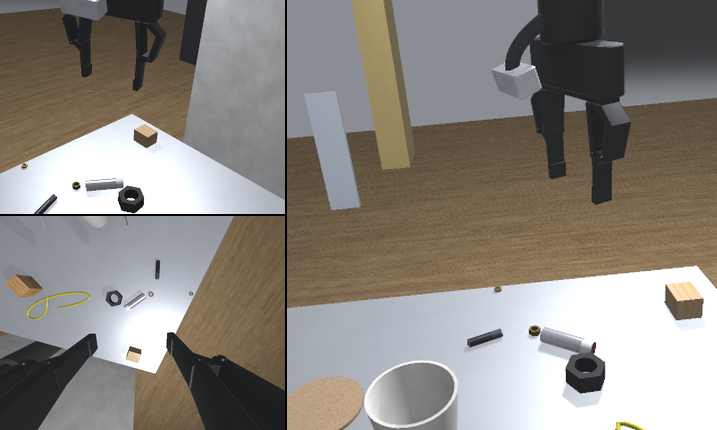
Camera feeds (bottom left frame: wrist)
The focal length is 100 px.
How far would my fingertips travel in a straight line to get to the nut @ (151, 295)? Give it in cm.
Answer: 20.1 centimeters away.
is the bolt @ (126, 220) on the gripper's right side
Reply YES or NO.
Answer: NO
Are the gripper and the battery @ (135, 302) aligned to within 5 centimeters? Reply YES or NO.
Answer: YES
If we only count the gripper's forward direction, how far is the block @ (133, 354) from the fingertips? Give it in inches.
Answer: 6.8 inches from the fingertips.
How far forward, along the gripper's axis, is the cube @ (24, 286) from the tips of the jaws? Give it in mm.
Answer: 158 millimeters along the approach axis.
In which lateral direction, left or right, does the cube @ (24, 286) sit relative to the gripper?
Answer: Left.
